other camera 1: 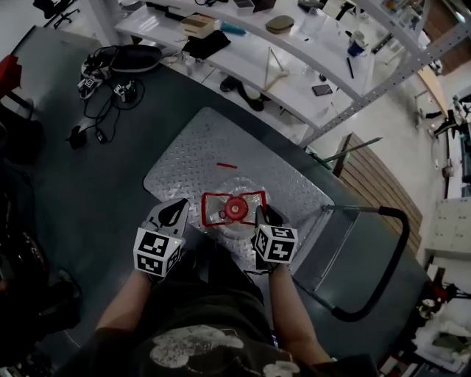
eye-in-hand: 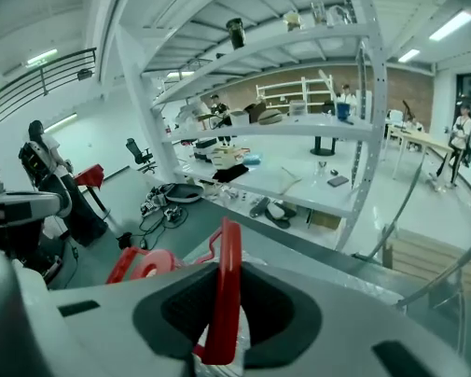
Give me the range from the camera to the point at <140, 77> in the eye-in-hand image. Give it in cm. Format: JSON {"result_cm": 118.4}
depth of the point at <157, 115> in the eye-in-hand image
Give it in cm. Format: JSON {"result_cm": 146.6}
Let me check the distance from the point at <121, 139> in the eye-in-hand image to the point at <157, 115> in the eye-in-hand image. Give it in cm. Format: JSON {"result_cm": 391.9}
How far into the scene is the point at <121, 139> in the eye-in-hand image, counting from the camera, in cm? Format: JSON {"result_cm": 389.6}
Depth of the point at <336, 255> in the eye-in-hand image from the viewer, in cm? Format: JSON {"result_cm": 73.1}
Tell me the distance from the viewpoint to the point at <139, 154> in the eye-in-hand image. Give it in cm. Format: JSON {"result_cm": 373.4}
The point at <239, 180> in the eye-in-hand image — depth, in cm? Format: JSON {"result_cm": 113.3}
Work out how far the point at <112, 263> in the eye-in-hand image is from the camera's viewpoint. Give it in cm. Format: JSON {"result_cm": 93.7}
